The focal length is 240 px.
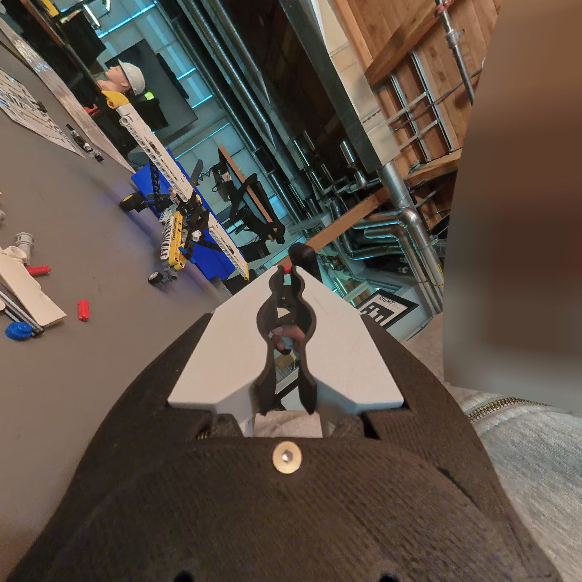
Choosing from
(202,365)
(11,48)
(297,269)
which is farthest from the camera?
(11,48)

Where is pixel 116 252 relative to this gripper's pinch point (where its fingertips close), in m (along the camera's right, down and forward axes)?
(-0.173, -0.024, 0.089)

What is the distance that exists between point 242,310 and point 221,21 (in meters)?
6.00

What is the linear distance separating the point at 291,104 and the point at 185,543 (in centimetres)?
538.6

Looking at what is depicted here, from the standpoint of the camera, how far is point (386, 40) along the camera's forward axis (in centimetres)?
263.2

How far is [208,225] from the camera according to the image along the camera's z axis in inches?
14.41

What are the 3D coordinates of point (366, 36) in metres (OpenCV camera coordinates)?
(0.860, -2.886, 2.766)

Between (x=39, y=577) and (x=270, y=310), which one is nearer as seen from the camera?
(x=39, y=577)

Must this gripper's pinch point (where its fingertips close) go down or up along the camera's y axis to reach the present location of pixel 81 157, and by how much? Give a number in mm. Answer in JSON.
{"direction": "up", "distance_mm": 174}

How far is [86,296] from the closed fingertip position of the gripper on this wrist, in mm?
136

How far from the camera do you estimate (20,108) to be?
0.872ft

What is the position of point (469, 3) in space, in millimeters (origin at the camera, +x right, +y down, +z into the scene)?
(1431, -2299, 1955)

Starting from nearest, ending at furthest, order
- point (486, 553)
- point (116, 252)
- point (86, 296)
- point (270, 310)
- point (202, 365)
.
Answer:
point (486, 553) < point (202, 365) < point (270, 310) < point (86, 296) < point (116, 252)

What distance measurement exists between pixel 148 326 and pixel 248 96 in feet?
19.52

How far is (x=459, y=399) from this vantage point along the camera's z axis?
0.22 meters

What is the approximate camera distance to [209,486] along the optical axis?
0.151 ft

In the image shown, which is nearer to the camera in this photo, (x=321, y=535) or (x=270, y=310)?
(x=321, y=535)

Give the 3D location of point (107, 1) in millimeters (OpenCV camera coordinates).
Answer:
(-3159, -4991, 4203)

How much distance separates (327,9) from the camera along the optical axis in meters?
2.22

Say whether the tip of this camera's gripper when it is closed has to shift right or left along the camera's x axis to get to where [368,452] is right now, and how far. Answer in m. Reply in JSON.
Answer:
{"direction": "right", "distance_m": 0.016}

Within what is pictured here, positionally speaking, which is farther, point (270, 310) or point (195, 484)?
point (270, 310)

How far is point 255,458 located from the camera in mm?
50

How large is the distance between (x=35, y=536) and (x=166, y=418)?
0.06 m

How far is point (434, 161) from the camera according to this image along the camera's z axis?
289.3cm

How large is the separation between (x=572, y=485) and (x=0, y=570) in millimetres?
256

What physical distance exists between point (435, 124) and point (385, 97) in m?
0.78

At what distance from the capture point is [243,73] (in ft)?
15.41
